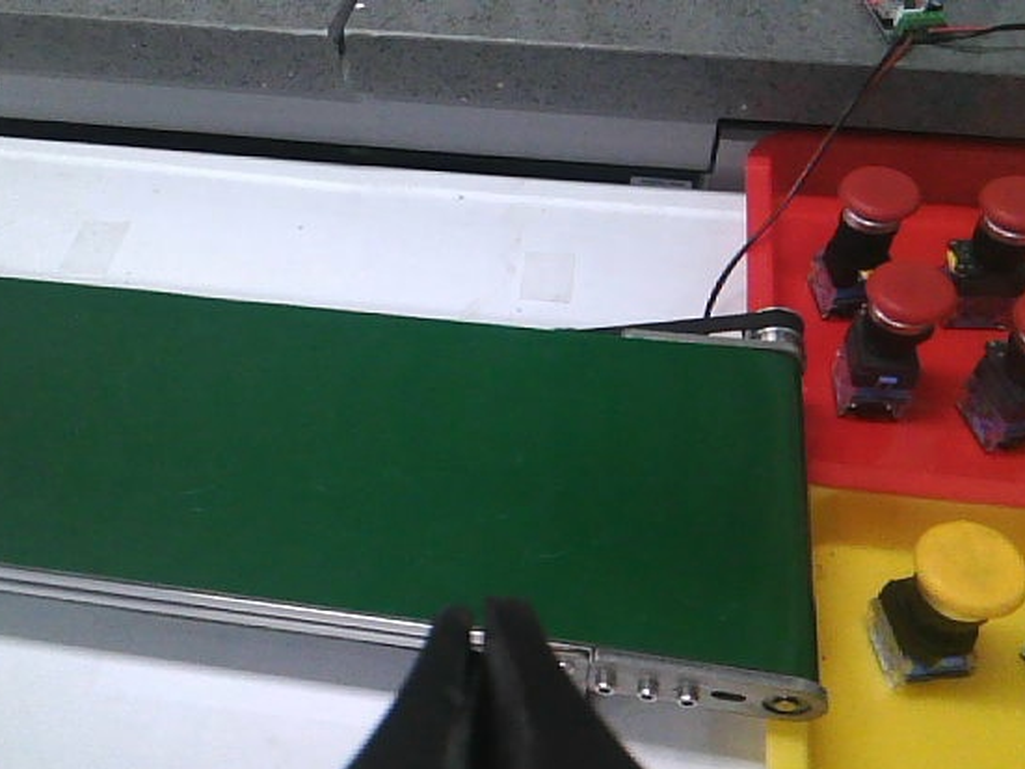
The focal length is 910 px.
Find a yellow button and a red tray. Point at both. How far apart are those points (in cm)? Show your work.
Yellow button: pixel (973, 578), depth ≈ 32.1 cm
Red tray: pixel (923, 455), depth ≈ 44.2 cm
Offset in the image plane ≈ 5.7 cm
Depth offset = 44.2 − 32.1 = 12.1 cm
Distance = √(offset in the image plane² + depth offset²) = √(5.7² + 12.1²) = 13.4 cm
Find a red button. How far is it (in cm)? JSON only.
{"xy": [878, 194], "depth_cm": 44.4}
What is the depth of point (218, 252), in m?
0.556
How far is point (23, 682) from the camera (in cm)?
39.4
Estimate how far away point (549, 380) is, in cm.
39.4
